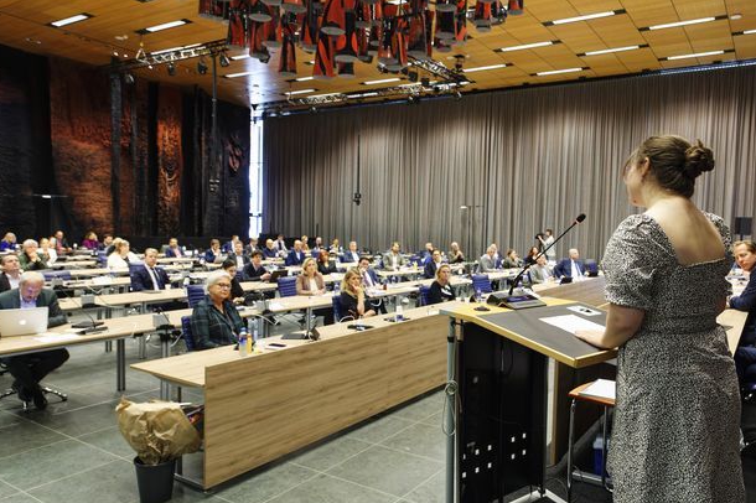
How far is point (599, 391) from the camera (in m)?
3.082
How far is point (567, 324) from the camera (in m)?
2.000
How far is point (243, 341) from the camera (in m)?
3.697
